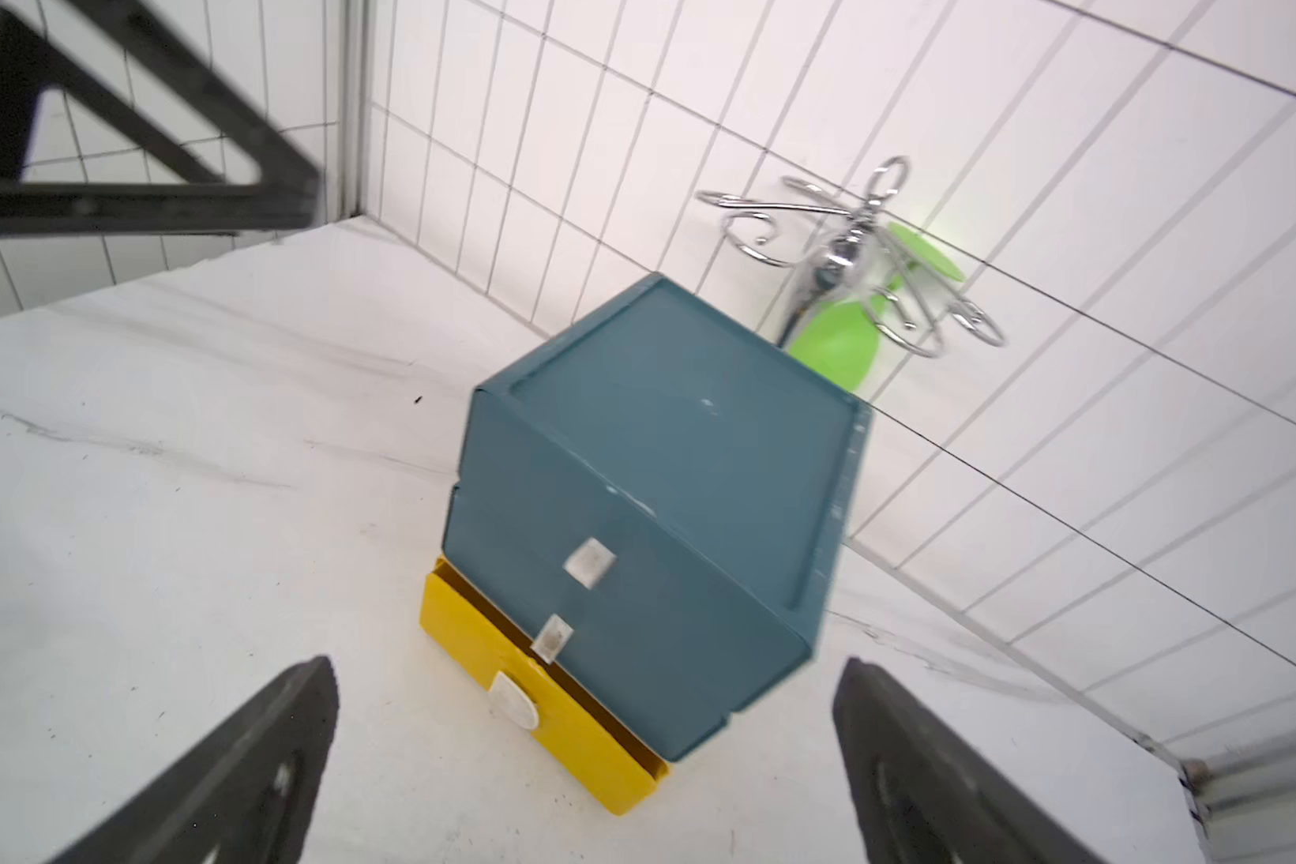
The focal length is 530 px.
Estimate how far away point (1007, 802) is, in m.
0.063
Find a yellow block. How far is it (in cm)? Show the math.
Location: (583, 734)
Endpoints: (425, 591), (647, 795)
Apparent size = √((647 − 425)² + (795 − 591)²) = 301 px
Physical size ≈ 18.4 cm
Depth = focal length × physical size ÷ apparent size = 530 × 18.4 ÷ 301 = 32.4 cm
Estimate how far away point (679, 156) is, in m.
0.537
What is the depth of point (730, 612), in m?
0.234
